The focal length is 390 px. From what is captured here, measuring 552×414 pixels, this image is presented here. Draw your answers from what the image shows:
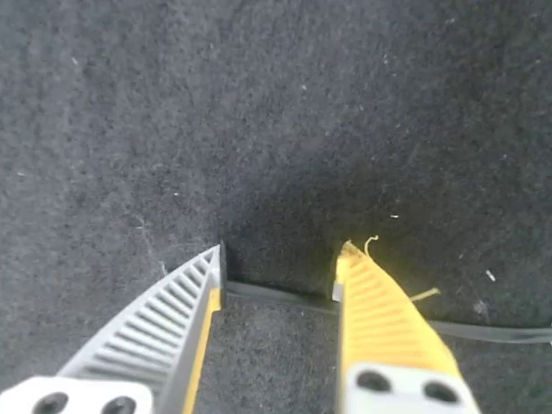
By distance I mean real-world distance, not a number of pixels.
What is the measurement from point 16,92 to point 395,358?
112mm

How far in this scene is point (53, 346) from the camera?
0.130m

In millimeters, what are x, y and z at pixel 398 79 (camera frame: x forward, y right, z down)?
(106, 33, -34)

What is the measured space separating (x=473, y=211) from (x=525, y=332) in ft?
0.169

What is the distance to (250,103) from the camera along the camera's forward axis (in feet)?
0.348

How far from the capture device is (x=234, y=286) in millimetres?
126

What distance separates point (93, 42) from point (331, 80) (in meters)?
0.062

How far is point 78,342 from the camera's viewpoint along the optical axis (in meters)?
0.130

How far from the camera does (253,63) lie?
102mm

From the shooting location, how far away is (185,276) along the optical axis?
106mm

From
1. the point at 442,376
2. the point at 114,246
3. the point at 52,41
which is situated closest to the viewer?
the point at 442,376

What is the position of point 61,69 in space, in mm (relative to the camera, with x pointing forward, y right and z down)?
(100, -55, -35)

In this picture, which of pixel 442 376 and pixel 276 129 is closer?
pixel 442 376

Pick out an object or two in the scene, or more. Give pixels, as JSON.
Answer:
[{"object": "cable", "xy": [276, 294]}]

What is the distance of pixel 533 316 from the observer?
13.5cm

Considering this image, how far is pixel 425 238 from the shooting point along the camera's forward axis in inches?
4.82

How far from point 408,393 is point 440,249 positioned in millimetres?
63

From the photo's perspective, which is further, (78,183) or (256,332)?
(256,332)
